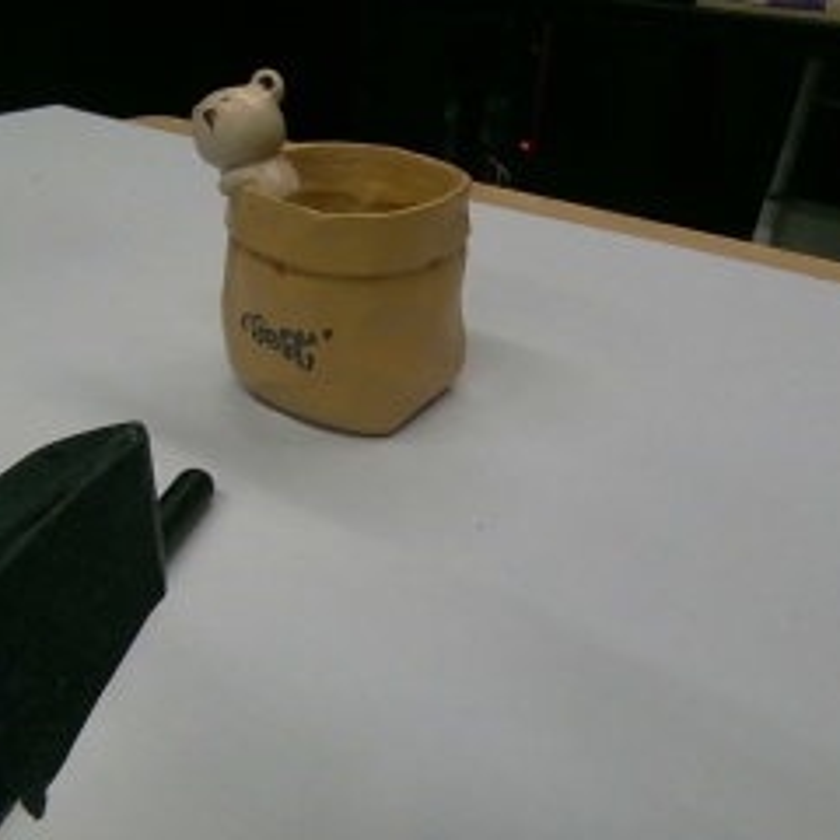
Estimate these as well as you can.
How broad is the tan pot at 341,288? [centimeters] Answer: 8
distance camera the tan pot at 341,288
[centimeters] Answer: 22
